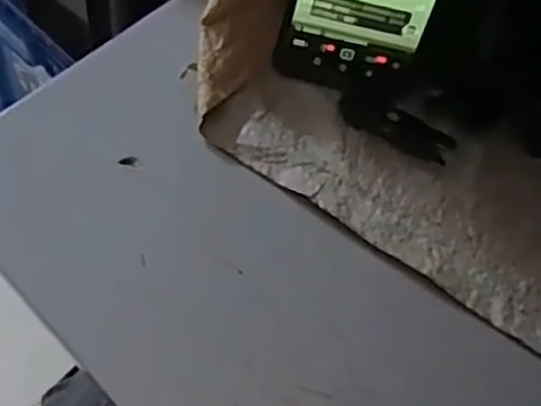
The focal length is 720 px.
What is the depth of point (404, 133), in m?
0.403
